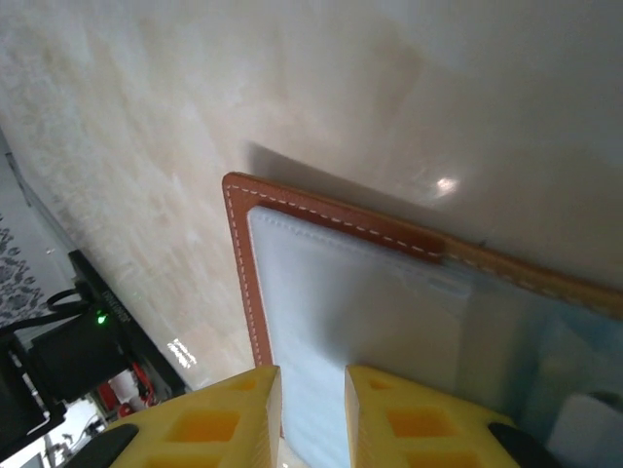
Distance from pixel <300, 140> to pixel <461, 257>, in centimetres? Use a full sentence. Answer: A straight line from pixel <461, 257> to pixel <300, 140> would be 4.2 cm long.
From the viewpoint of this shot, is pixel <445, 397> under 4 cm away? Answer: No.
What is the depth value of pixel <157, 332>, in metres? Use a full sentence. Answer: The distance from the camera to pixel <157, 332> is 0.277 m.
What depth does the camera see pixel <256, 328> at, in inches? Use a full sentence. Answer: The z-distance from the camera to pixel <256, 328> is 4.8 in.
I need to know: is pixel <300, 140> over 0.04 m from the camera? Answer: Yes.
